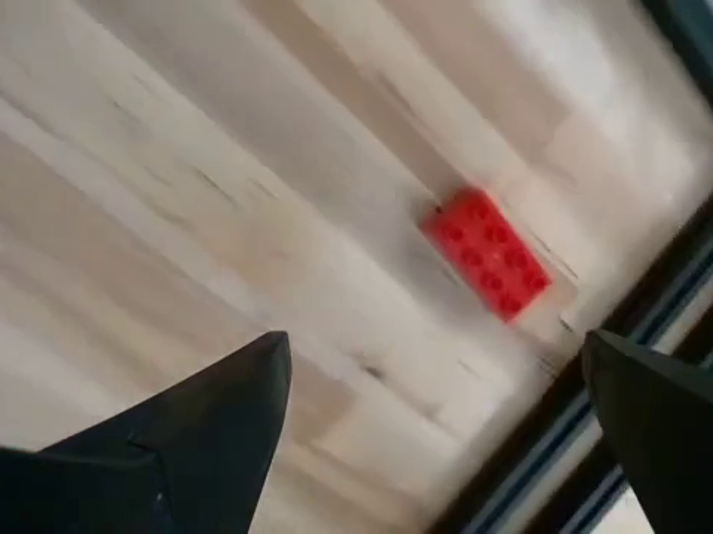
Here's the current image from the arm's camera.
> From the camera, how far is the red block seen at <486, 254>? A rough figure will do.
About 24 cm
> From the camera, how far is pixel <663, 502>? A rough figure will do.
About 8 cm
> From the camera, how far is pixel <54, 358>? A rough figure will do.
About 23 cm
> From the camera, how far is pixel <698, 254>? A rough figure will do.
About 27 cm
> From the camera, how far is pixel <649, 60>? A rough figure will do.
About 25 cm
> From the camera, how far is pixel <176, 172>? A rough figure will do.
About 22 cm
